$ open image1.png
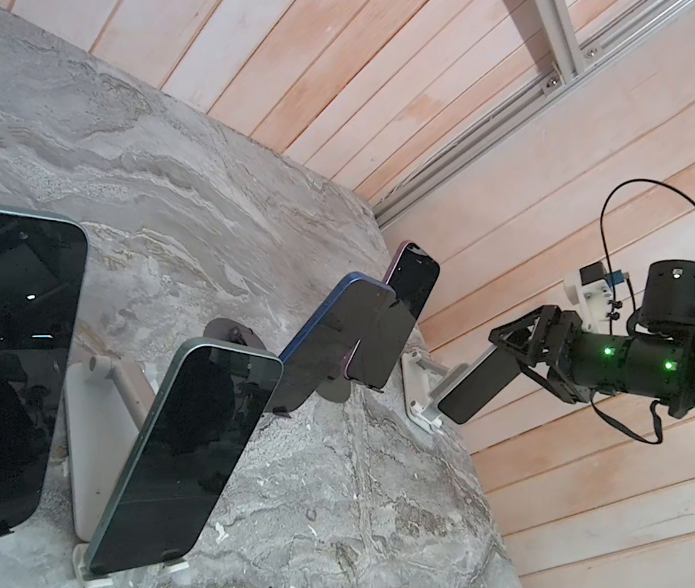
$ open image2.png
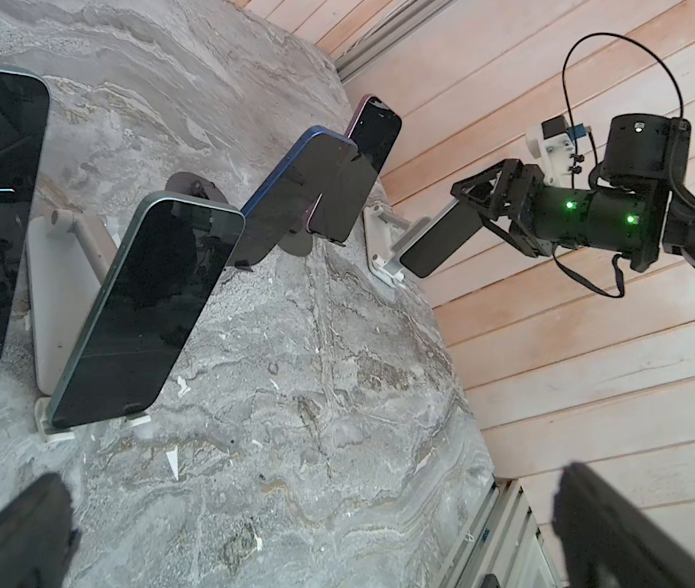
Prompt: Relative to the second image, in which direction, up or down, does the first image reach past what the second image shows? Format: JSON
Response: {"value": "up"}

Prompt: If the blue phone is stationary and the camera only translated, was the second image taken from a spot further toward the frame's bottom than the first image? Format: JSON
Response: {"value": "yes"}

